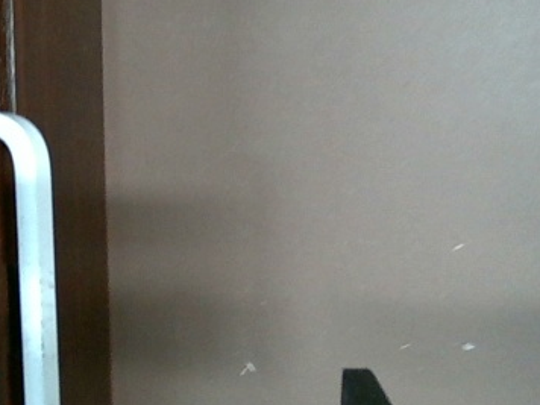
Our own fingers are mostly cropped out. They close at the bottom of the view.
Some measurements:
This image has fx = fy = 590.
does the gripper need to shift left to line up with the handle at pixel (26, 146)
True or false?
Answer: true
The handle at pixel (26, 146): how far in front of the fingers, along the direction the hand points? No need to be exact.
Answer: 0.03 m
